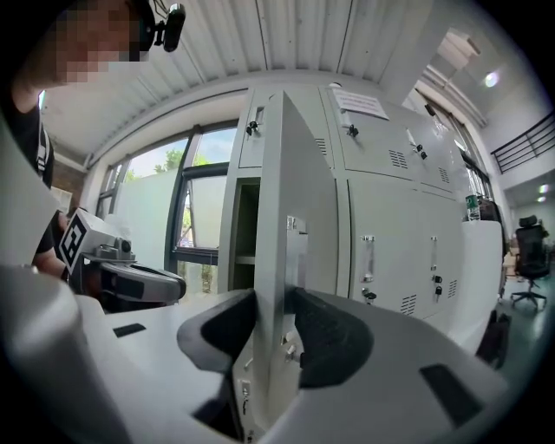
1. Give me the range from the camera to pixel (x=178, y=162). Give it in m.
Roughly 1.274 metres.
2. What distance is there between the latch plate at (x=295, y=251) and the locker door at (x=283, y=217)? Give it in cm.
Just about 3.1 centimetres.
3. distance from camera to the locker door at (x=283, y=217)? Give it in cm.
Approximately 10.1 centimetres.
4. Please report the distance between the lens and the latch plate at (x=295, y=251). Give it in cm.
It's roughly 10.8 centimetres from the lens.
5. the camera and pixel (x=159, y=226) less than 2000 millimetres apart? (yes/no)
yes
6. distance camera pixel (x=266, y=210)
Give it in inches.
4.0 inches, roughly.
